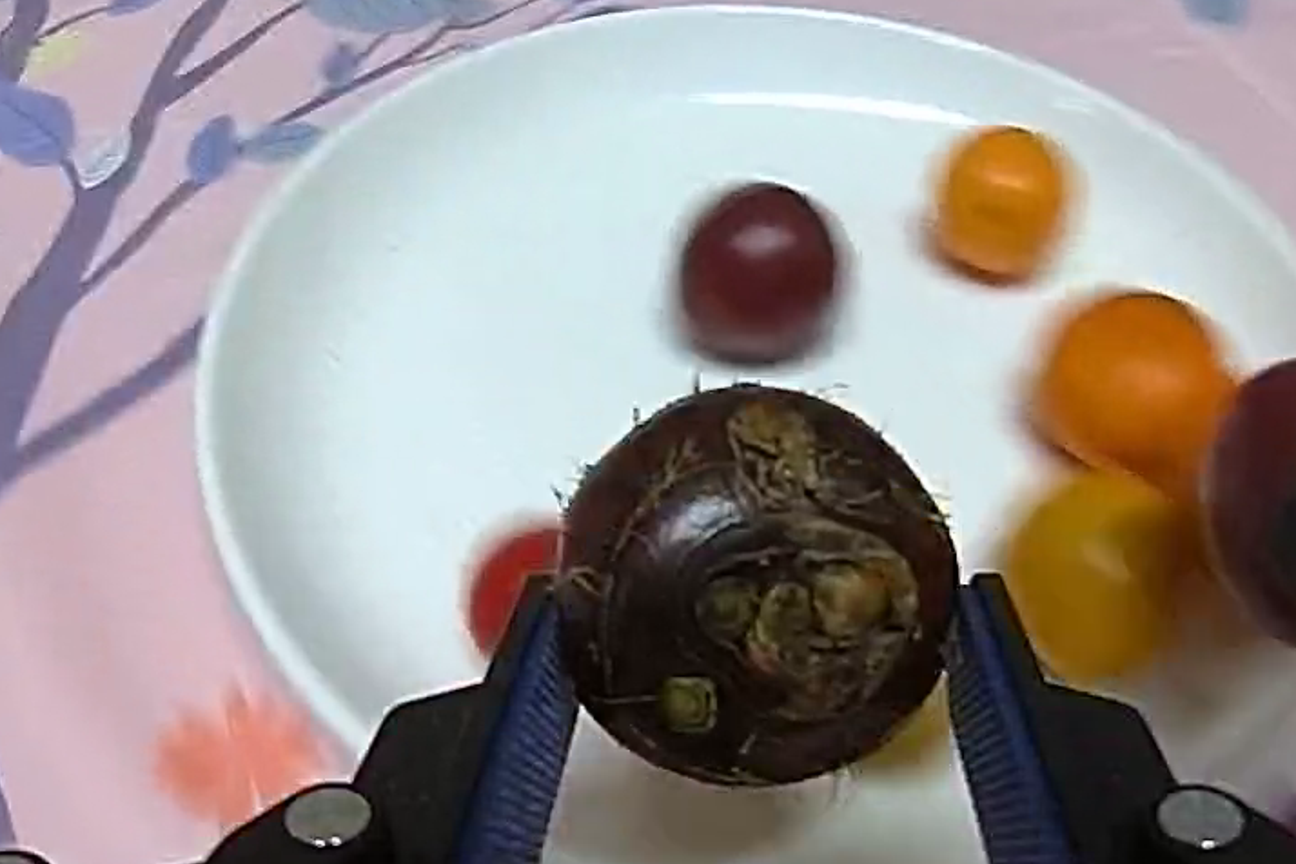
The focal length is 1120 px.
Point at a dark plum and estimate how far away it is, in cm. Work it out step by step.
Location: (759, 269)
Edge pixels: (676, 275), (843, 275)
Span in pixels = 843 - 676 = 167 px
True span: about 3.6 cm
Distance from the camera = focal length * true span / span in pixels = 1120 * 3.6 / 167 = 24.1 cm
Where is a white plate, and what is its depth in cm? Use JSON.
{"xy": [338, 318], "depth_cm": 23.8}
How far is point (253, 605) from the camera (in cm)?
16.3
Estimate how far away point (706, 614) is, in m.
0.106
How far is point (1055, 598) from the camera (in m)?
0.186
